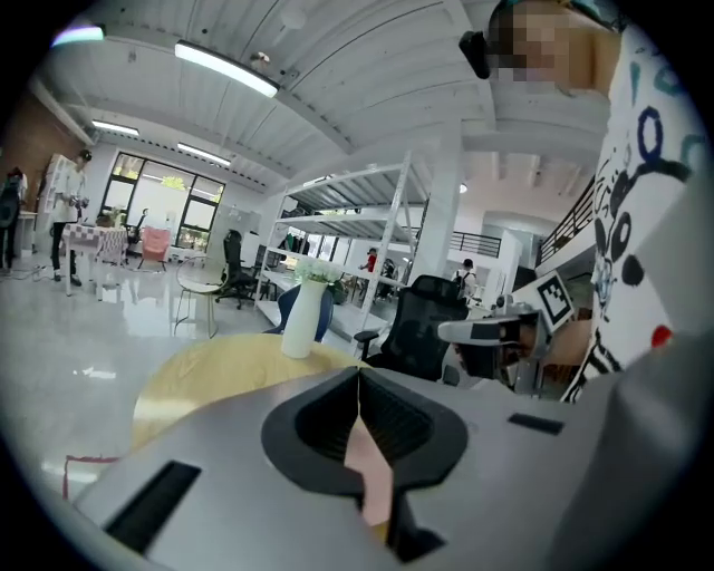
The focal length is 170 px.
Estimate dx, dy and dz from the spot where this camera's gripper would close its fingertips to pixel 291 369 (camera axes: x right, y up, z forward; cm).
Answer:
(-17.4, -17.0, 29.0)

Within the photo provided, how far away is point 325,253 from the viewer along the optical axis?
707.6 cm

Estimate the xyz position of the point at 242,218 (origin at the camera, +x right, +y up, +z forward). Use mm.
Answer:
(-3287, 1959, 4222)

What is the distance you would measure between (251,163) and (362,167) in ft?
9.847

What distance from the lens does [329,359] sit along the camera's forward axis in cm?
51.2

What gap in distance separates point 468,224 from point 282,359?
7.924m

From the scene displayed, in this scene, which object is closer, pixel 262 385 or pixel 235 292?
pixel 262 385

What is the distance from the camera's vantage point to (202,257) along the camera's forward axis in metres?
3.712

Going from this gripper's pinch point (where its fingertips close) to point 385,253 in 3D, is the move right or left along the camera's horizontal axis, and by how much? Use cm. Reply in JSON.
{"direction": "right", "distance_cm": 19.2}

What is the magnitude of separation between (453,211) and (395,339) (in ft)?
3.987

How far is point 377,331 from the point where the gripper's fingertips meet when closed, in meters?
1.125

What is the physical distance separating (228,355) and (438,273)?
1.461 meters

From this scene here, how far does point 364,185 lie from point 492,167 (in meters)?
5.383

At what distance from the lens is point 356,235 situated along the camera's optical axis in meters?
2.014

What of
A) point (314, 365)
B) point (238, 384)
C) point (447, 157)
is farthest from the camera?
point (447, 157)

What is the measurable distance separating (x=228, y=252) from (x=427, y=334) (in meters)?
2.705

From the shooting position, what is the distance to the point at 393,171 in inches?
44.96

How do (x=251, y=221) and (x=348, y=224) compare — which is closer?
(x=348, y=224)

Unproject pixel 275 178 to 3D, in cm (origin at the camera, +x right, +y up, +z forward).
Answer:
(-218.9, 290.5, 392.7)

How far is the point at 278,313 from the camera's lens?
2178 millimetres

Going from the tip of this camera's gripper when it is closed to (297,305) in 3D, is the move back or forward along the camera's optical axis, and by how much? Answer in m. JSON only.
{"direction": "forward", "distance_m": 0.342}

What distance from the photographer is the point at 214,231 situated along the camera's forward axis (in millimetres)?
3771

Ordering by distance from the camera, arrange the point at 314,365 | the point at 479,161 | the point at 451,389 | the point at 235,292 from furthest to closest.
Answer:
the point at 479,161, the point at 235,292, the point at 314,365, the point at 451,389

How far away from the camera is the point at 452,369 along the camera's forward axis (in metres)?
0.826

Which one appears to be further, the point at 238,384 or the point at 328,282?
the point at 328,282

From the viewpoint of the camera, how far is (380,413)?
8.0 cm

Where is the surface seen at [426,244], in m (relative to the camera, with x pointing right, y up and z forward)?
(0.611, 0.341, 1.352)
